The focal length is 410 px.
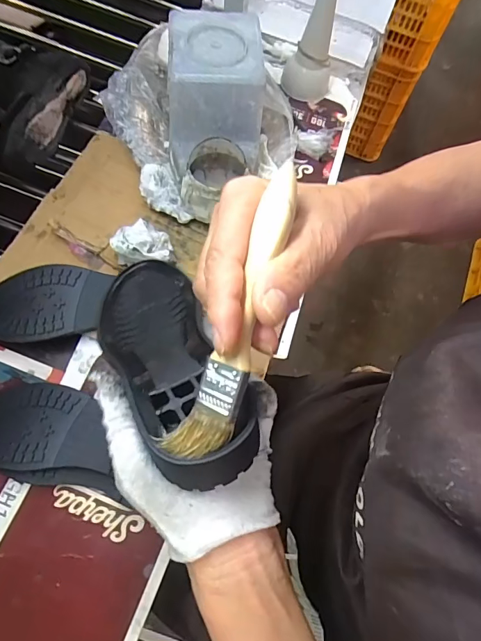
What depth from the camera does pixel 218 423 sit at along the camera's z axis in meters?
0.19

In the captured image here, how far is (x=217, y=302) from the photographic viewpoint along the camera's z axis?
0.18 m

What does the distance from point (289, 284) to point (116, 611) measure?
1.149 ft

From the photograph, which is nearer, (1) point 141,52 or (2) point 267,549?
(2) point 267,549

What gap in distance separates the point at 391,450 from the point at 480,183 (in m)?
0.23

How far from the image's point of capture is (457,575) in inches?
6.77

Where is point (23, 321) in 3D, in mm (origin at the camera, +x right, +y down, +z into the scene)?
(-217, 1, 406)

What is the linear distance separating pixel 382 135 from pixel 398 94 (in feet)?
0.70

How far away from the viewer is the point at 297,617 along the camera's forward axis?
0.734 ft

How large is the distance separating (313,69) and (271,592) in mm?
614

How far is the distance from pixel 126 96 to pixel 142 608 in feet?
1.86

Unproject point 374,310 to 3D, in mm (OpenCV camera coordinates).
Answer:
(451, -34, 1368)

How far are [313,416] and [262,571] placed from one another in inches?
9.41

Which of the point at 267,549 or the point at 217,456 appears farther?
the point at 267,549

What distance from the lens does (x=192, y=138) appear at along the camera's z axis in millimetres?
459

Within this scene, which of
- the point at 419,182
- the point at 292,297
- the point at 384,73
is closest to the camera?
the point at 292,297

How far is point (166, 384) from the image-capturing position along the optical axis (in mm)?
230

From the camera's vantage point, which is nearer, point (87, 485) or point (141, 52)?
point (87, 485)

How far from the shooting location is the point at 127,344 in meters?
0.28

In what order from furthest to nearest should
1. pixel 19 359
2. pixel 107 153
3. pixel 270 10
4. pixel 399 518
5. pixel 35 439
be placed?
pixel 270 10
pixel 107 153
pixel 19 359
pixel 35 439
pixel 399 518

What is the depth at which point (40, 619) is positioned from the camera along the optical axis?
34.8 centimetres

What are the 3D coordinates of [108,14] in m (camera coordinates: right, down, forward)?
(-0.241, -0.558, 0.741)

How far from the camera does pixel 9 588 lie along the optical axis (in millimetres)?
355
